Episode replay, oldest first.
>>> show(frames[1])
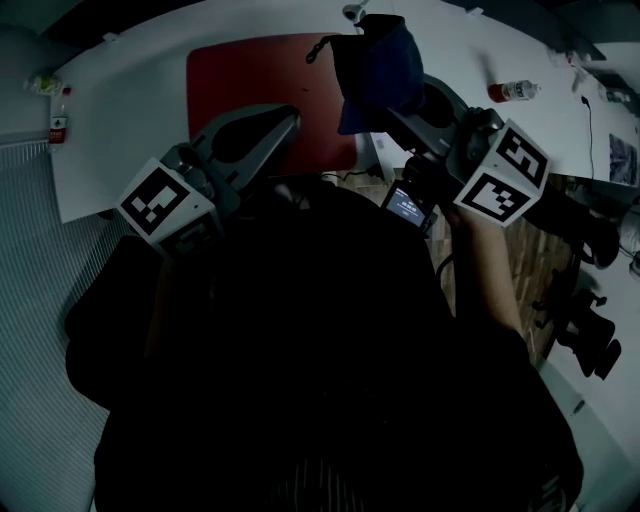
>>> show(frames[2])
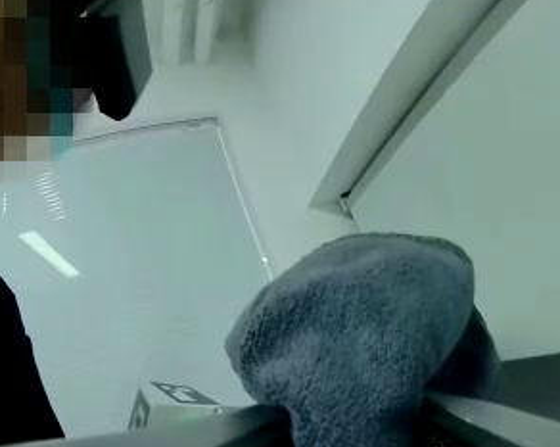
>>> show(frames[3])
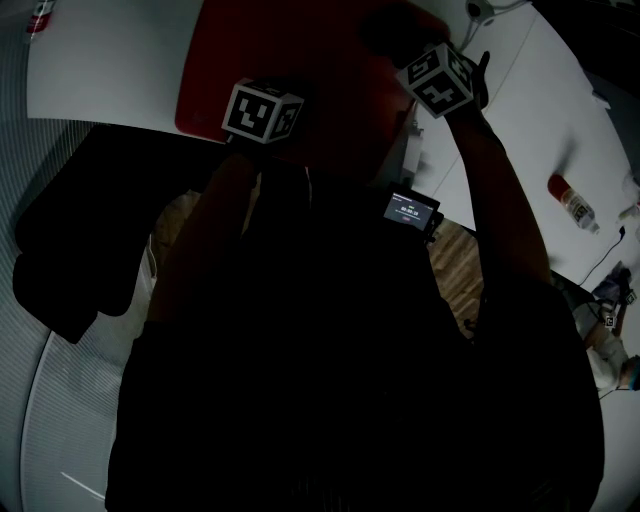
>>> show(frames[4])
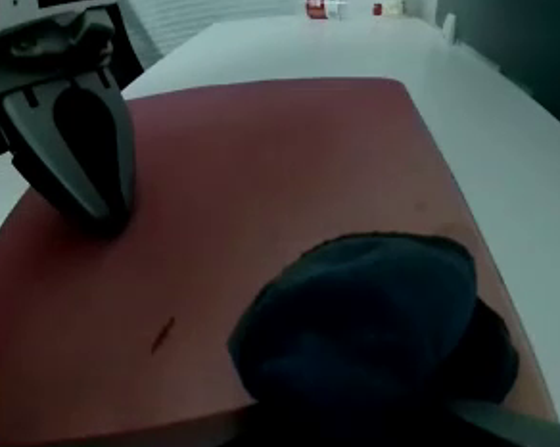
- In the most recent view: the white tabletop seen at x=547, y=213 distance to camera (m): 0.148
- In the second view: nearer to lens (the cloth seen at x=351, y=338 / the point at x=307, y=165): cloth seen at x=351, y=338
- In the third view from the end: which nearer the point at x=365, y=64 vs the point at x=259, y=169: point at x=365, y=64
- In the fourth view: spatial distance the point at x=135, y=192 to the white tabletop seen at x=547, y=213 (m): 0.315
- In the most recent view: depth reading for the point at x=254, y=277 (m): 0.160
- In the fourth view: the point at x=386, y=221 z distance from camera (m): 0.169
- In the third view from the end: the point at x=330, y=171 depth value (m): 0.986
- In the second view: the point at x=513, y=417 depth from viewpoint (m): 0.053
